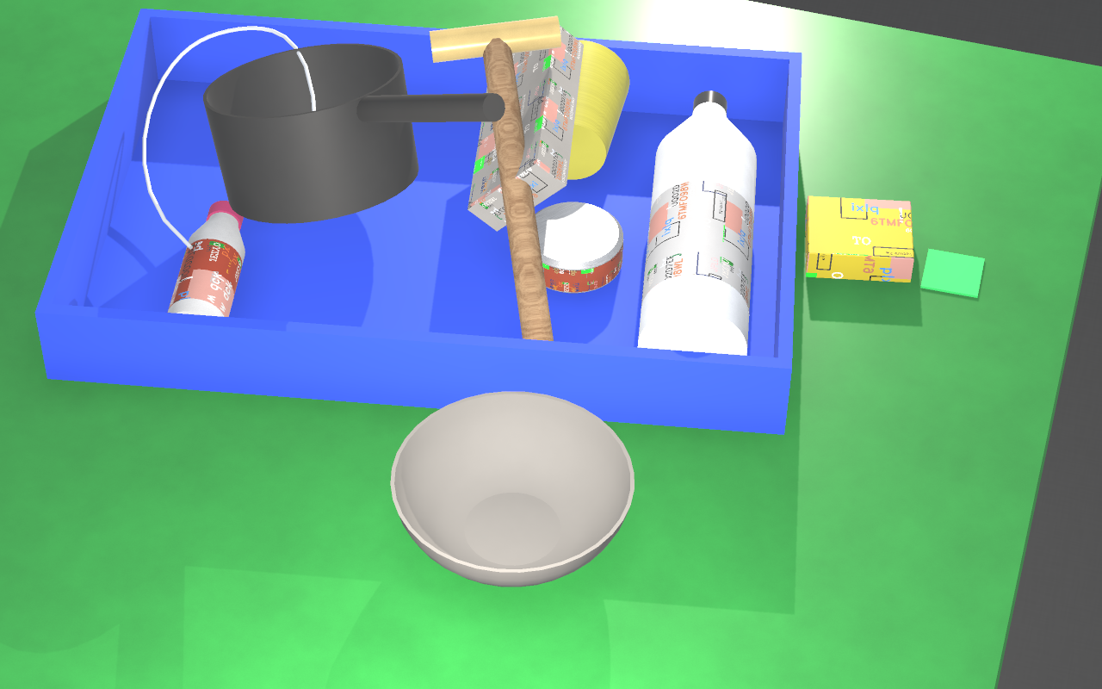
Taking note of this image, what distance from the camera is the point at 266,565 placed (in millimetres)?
1872

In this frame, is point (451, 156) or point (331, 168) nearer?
point (331, 168)

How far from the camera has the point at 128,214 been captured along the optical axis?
7.049 feet

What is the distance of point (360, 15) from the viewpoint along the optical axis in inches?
92.93

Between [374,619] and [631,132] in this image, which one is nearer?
[374,619]

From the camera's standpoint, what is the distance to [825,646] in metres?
1.824

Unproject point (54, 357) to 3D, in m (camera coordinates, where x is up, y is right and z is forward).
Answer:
(-0.011, -0.401, 1.991)

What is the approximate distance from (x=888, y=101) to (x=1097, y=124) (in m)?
0.191

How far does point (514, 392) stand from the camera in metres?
1.921

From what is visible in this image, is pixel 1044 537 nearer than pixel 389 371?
No

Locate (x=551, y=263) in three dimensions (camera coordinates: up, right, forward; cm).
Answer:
(6.7, 0.0, 206.4)

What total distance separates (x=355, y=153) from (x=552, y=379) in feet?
0.832

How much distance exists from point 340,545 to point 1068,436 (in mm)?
1506

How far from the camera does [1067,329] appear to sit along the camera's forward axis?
2.066 metres

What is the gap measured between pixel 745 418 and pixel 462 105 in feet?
1.104

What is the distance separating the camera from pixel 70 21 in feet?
7.700

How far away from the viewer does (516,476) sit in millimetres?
1930
